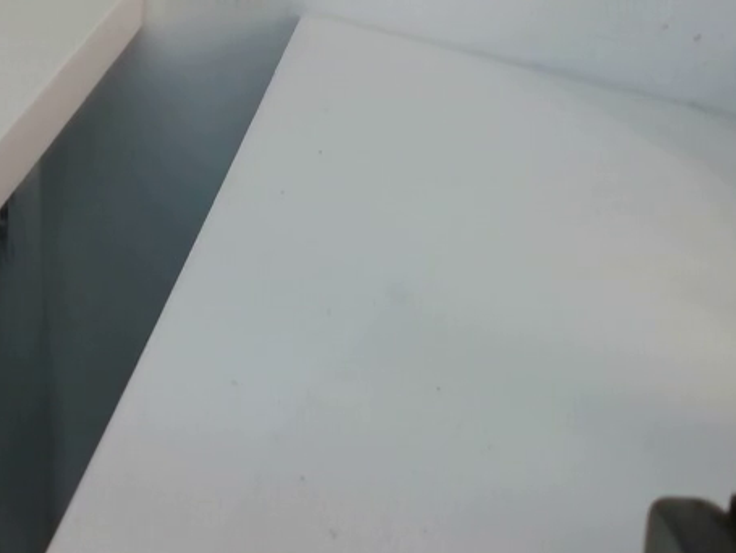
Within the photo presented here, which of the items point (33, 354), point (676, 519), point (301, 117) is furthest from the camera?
point (33, 354)

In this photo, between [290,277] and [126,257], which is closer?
[290,277]

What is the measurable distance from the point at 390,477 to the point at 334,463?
0.018 metres

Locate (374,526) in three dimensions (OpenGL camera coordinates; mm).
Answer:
(2, -74, -286)

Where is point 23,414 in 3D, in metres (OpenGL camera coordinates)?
(-0.228, -0.092, -0.638)

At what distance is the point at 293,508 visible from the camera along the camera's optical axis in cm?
28.4

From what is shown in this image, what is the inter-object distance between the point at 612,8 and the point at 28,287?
0.368m

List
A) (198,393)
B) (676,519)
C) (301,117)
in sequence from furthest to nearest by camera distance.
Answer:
1. (301,117)
2. (198,393)
3. (676,519)

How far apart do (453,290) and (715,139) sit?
0.250 meters

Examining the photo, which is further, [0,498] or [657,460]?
[0,498]

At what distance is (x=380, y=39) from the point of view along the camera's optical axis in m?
0.570

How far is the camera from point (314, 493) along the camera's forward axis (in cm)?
29.0

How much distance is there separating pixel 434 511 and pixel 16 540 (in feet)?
1.743

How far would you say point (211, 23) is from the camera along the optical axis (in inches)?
22.96

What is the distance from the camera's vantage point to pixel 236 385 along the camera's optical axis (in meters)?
0.318

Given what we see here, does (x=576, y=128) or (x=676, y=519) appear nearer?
(x=676, y=519)

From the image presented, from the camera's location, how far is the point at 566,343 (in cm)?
38.2

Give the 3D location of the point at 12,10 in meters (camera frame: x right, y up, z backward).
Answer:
(-0.176, 0.131, -0.487)

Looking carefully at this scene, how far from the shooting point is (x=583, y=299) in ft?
1.343

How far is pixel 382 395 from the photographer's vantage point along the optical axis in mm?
333

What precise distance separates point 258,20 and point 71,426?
38.7 cm

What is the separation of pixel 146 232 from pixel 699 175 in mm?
360

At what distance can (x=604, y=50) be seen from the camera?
57.9 centimetres
